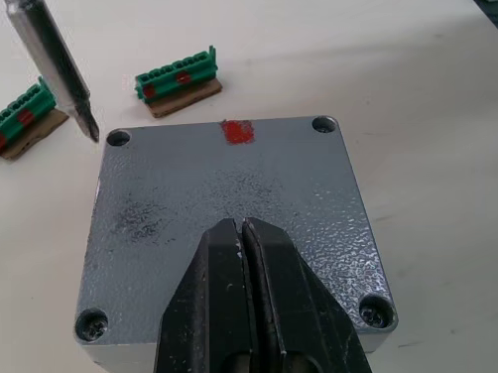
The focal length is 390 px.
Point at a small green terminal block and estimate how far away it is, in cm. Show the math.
Location: (35, 104)
Edge pixels: (7, 107), (25, 128)
Span in pixels = √((25 - 7)² + (128 - 107)²) = 28 px
Actual span ≈ 1.4 cm
Depth = focal length · actual span / span in pixels = 390 · 1.4 / 28 = 19.5 cm
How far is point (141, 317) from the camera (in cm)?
9.1
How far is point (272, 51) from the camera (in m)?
0.23
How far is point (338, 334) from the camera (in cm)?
6.3
